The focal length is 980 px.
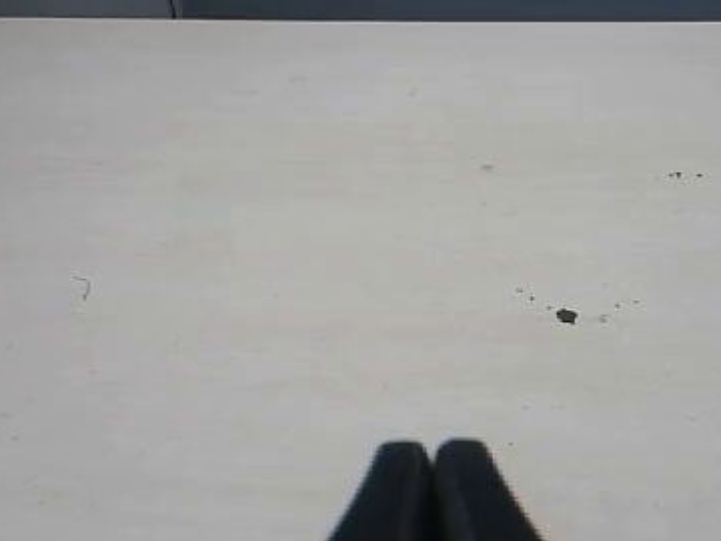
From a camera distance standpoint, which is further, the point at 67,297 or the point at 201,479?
the point at 67,297

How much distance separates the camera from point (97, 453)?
14.18 inches

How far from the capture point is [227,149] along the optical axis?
53.8 cm

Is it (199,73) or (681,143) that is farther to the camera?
(199,73)

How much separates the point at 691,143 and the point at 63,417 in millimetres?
337

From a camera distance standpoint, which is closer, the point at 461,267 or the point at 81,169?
the point at 461,267

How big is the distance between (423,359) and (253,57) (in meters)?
0.318

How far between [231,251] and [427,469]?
1.176 feet

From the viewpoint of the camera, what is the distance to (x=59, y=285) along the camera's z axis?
44.7cm

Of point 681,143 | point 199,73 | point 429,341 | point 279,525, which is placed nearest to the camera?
point 279,525

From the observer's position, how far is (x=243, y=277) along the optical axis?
44.1 centimetres

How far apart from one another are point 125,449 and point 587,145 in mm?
287

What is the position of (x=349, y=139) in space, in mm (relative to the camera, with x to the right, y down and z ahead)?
(-6, -72, 539)

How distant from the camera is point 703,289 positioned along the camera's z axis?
410 mm

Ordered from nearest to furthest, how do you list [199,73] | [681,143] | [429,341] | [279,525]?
[279,525]
[429,341]
[681,143]
[199,73]

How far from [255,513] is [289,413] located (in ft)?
0.154

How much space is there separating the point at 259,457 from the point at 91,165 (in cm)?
24.3

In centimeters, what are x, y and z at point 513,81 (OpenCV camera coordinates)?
(9.2, -11.3, 58.3)

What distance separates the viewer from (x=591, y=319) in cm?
39.9

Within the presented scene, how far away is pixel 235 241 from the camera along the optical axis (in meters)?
0.465

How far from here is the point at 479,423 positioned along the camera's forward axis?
357 millimetres

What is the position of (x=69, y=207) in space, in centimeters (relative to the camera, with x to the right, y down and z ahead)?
(-14.4, -3.1, 50.1)

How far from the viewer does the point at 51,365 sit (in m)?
0.401
